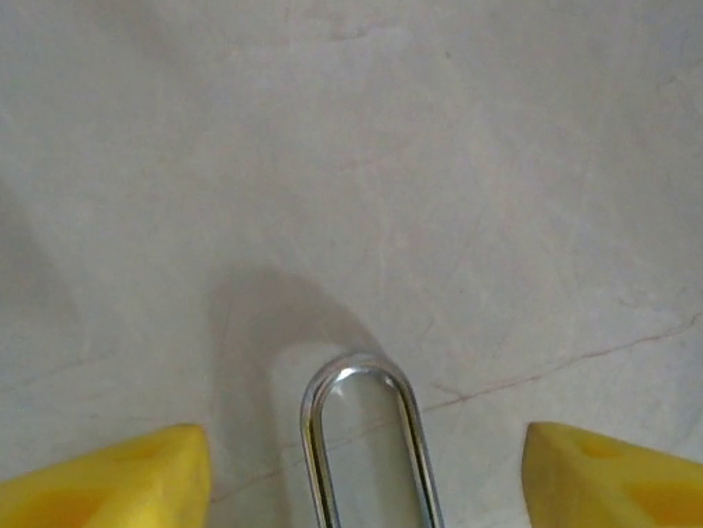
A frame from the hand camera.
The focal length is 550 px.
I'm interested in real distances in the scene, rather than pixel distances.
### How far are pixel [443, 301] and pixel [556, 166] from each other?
4.1 cm

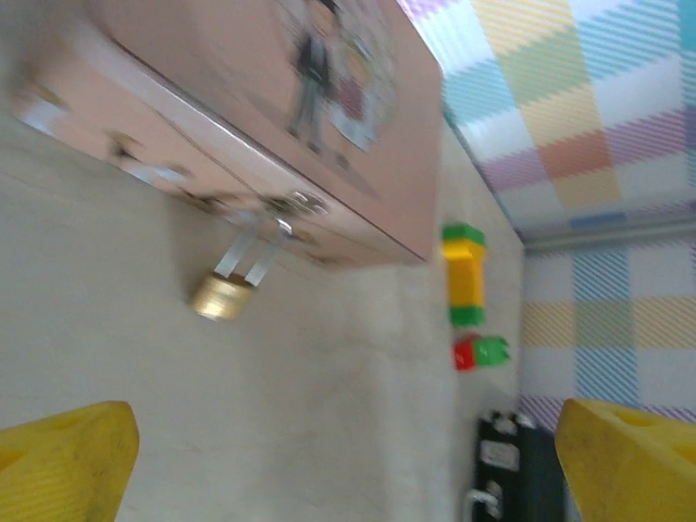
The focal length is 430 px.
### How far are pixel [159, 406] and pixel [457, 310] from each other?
37.2 cm

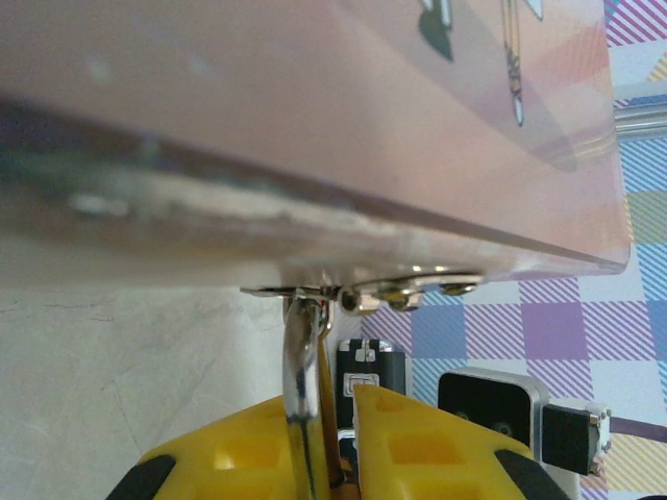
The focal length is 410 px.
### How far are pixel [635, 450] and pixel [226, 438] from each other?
72.4 cm

